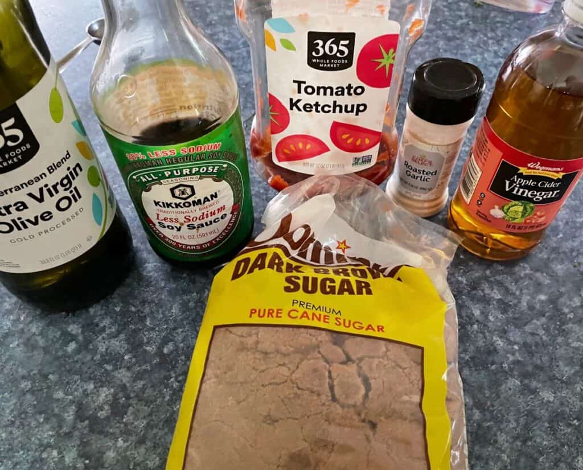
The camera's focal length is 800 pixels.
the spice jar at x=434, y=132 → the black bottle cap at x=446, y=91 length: 3.1cm
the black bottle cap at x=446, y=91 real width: 4.6cm
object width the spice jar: 3.7cm
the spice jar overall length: 9.9cm
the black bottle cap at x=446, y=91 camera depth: 47.8cm
